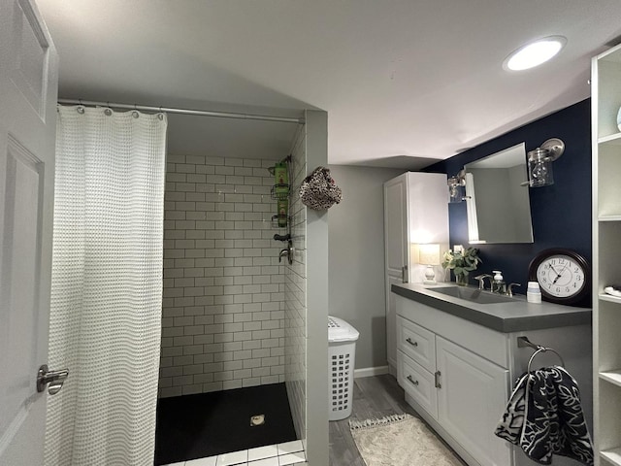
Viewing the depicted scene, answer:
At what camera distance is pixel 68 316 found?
4.27ft

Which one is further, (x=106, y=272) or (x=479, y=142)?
(x=479, y=142)

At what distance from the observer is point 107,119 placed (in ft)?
4.56

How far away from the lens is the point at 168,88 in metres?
1.39

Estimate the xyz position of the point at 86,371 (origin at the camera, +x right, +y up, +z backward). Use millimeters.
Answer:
(-1093, -676, -1310)

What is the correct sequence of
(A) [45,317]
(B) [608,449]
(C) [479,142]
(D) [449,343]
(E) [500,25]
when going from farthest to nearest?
(C) [479,142], (D) [449,343], (B) [608,449], (E) [500,25], (A) [45,317]

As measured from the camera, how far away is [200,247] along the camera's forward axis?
8.05ft

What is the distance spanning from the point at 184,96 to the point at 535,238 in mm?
2374

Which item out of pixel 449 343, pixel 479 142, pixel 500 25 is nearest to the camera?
pixel 500 25

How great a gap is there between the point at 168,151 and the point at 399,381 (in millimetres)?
2842

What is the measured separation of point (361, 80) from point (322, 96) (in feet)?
0.78

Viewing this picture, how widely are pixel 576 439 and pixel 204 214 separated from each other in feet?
9.09

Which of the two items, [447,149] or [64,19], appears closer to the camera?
[64,19]

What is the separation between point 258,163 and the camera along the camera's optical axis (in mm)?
2592

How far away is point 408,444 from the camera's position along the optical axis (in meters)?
1.81

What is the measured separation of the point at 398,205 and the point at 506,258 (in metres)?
1.00

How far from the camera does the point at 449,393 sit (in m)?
1.74

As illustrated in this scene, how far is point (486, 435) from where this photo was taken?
148 centimetres

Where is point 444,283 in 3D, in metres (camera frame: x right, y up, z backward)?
(1.23, -0.47, -2.46)

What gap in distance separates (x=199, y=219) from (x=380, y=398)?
2.28m

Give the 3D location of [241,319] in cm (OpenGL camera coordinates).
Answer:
(-65, -82, -252)

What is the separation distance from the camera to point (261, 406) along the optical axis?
2.19m

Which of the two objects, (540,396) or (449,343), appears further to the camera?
(449,343)
